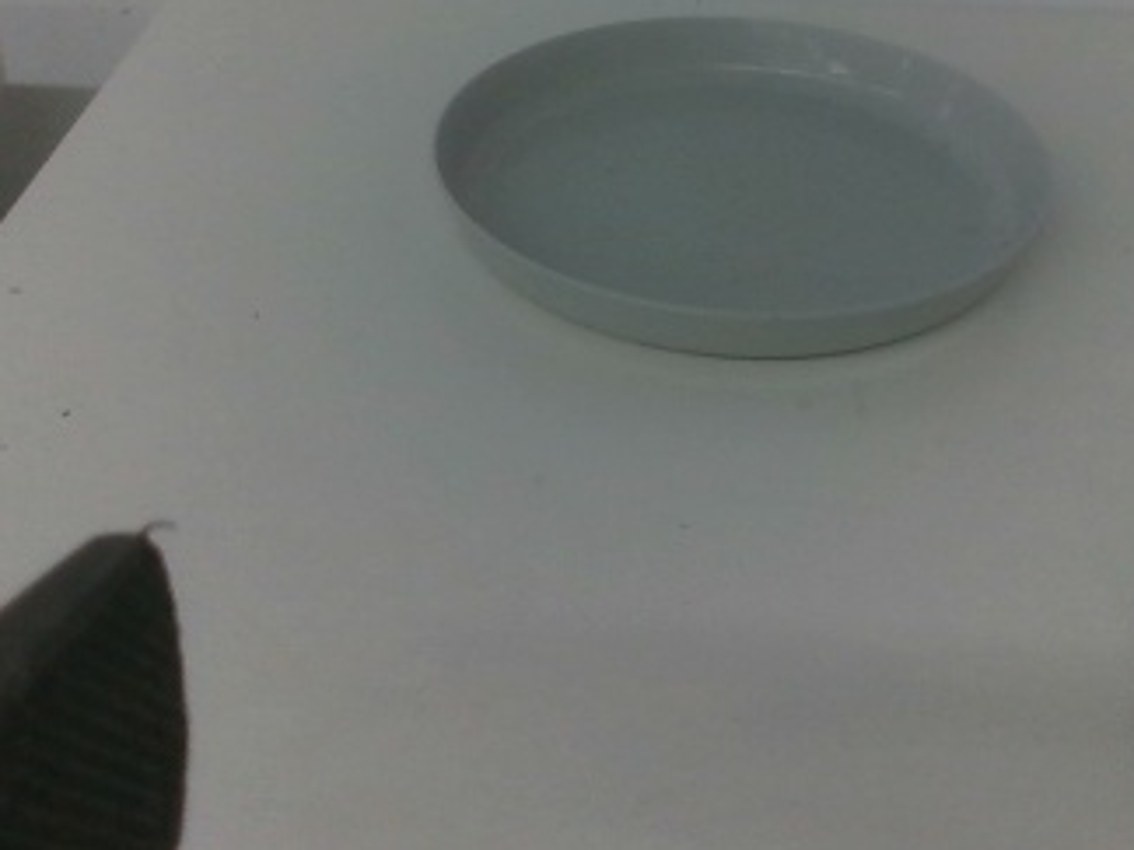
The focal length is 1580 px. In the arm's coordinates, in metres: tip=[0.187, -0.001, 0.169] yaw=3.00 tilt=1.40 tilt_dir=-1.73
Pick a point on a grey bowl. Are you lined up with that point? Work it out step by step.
Grey bowl: pixel (743, 180)
Where the gripper would land if lowered vertically: below the image
Offset right in the image ≈ 0.047 m
Offset up in the image ≈ 0.334 m
Image right, in the arm's axes = (cos(yaw), sin(yaw)) = (cos(3.00), sin(3.00)) = (-0.990, 0.141)
Image up, in the arm's axes = (-sin(yaw), cos(yaw)) = (-0.141, -0.990)
Move = offset right × image right + offset up × image up = 0.047 × (-0.990, 0.141) + 0.334 × (-0.141, -0.990) = (-0.094, -0.324) m
Goal = tip + move = (0.187, -0.001) + (-0.094, -0.324) = (0.093, -0.325) m
Length of the move = √((-0.094)² + (-0.324)²) = 0.337 m
Lined up (within 0.02 m)? 0.337 ≥ 0.02, so no
